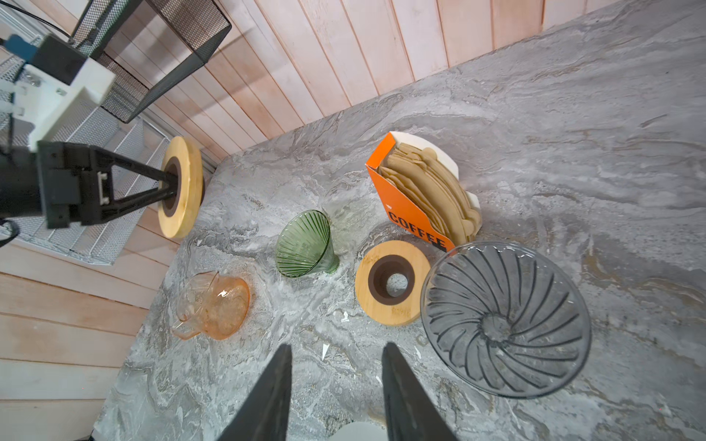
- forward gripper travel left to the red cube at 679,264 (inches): No red cube in view
- the grey dripper at 503,321 horizontal offset from tool tip (inches; use signs: + is right): 7
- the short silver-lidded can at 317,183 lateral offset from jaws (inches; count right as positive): Not in this picture
- gripper advance needed to reach the orange jug at 214,309 (inches): 10
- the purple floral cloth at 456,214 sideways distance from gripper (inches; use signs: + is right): No purple floral cloth in view
- can see the filters: True
